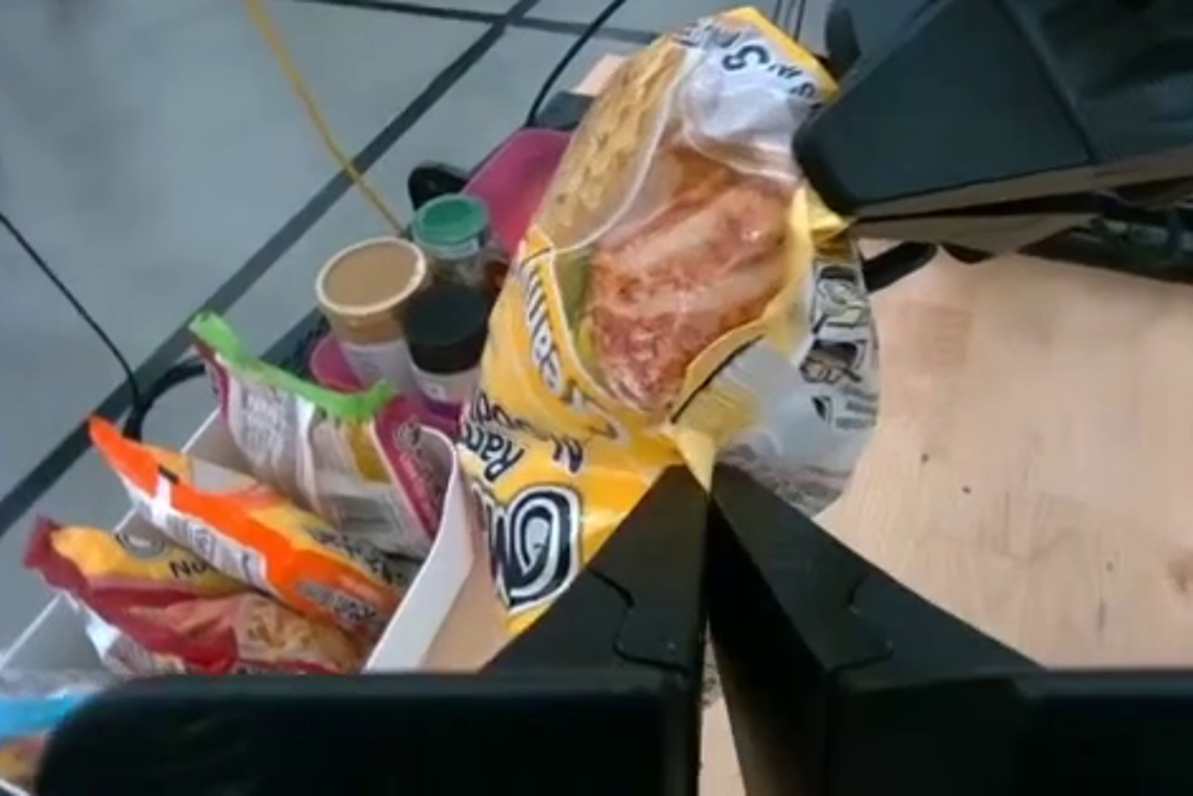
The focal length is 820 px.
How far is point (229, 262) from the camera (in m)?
1.975
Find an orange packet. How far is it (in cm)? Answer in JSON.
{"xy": [269, 543], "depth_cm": 31.3}
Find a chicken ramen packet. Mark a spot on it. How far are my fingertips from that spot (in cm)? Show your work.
Where the fingertips would meet: at (693, 491), depth ≈ 11.0 cm
Chicken ramen packet: at (325, 439), depth ≈ 35.2 cm
Ahead = object depth − fingertip depth = 35.2 − 11.0 = 24.2 cm
Right of the fingertips ≈ -13.5 cm
Down from the fingertips ≈ 2.0 cm
Total distance = √(ahead² + right² + down²) = √(24.2² + (-13.5)² + 2.0²) = 27.8 cm
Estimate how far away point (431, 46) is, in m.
2.621
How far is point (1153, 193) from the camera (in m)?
0.131
